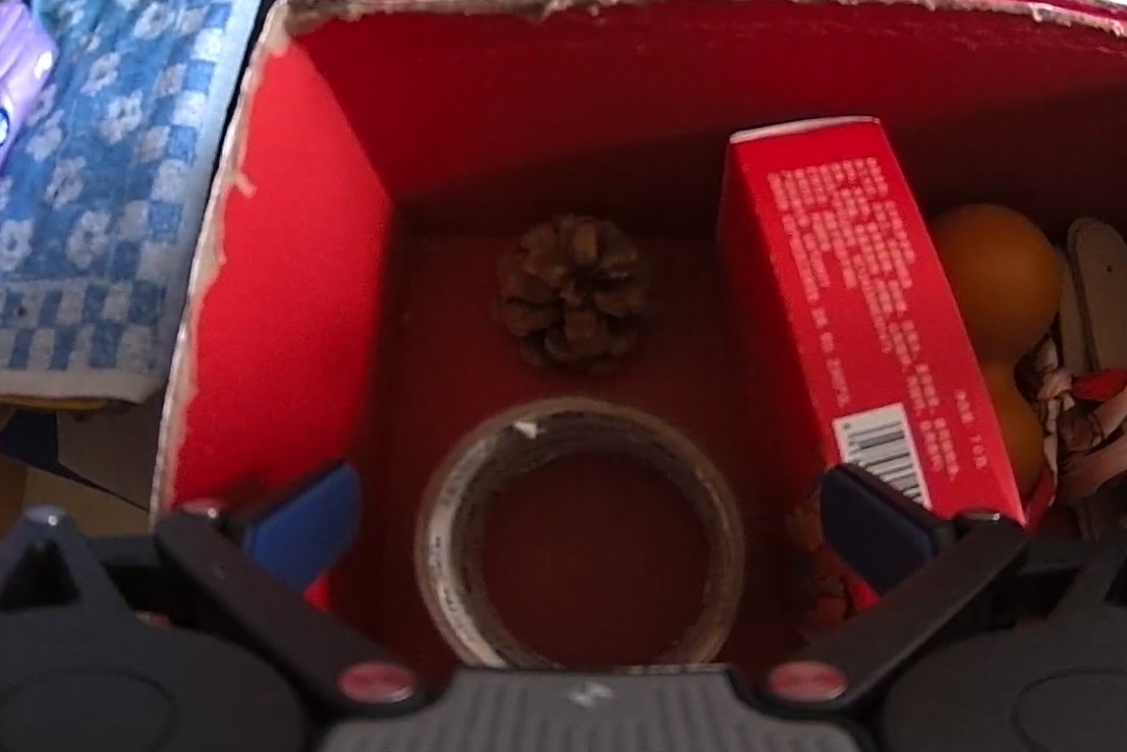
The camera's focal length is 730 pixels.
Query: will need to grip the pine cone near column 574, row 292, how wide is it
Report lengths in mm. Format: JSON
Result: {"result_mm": 49}
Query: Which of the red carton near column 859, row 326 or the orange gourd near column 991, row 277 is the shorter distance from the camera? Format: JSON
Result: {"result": "red carton"}
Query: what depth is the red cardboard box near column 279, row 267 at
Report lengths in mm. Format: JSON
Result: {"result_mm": 175}
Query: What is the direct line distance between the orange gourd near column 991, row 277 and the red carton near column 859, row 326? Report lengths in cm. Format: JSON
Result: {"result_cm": 6.8}
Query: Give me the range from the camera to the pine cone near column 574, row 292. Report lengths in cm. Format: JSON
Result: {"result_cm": 23.1}
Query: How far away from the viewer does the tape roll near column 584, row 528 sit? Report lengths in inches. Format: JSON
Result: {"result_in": 9.2}
